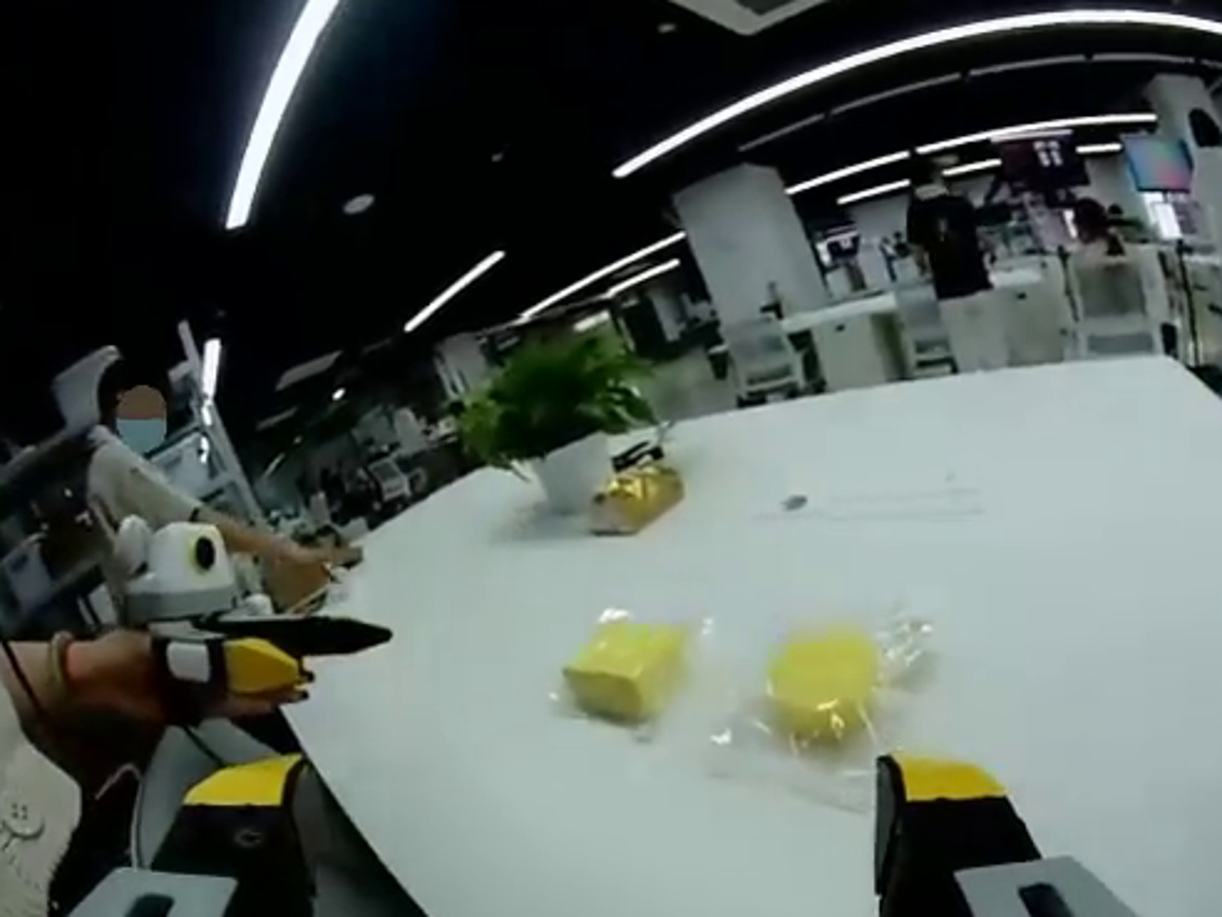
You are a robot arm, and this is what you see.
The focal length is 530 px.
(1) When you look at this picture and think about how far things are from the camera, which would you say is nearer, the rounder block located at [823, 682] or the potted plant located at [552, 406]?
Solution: rounder block
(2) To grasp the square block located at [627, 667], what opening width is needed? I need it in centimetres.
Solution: 8.7
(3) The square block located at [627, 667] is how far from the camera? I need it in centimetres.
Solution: 39.4
